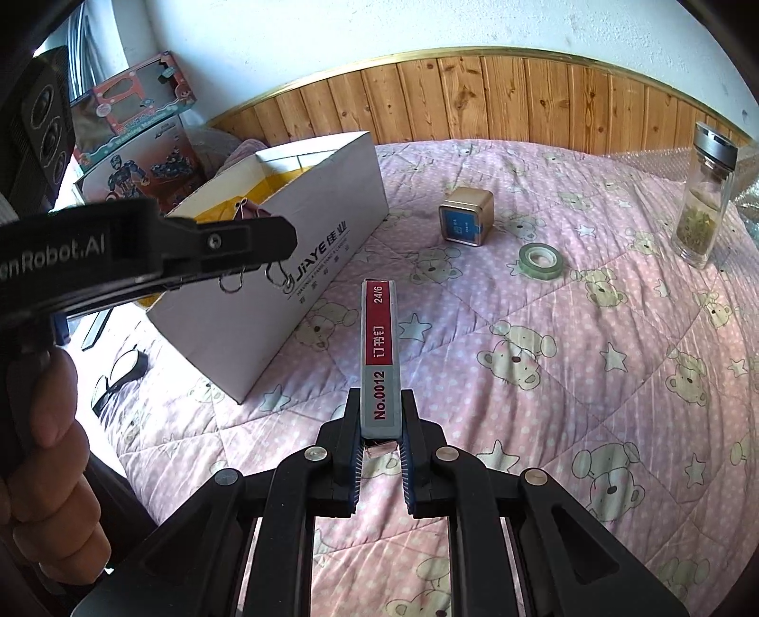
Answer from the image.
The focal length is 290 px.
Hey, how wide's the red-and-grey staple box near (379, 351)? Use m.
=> 0.014 m
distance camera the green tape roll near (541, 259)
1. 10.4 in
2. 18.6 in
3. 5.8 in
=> 1
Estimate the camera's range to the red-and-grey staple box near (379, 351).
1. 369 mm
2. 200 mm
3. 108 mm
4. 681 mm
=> 3
